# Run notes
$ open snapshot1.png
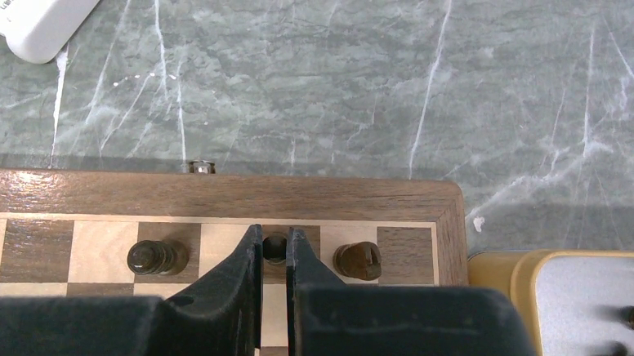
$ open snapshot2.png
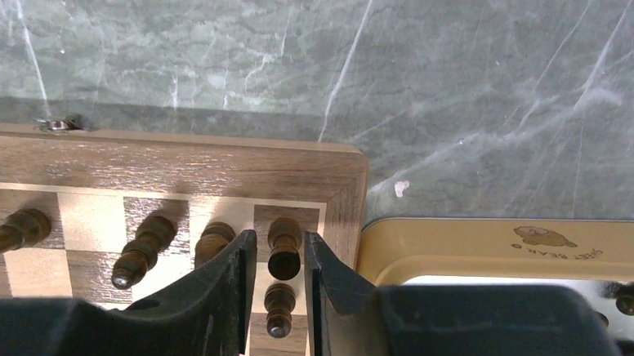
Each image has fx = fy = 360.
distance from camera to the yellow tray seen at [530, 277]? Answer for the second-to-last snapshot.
The depth is 16.4 cm.
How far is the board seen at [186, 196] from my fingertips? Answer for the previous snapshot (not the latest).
Estimated at 6.1 cm.
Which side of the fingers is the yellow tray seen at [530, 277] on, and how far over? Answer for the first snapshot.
11.6 cm right to line up with the yellow tray seen at [530, 277].
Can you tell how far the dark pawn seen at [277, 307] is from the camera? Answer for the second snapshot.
Close to 16.6 cm.
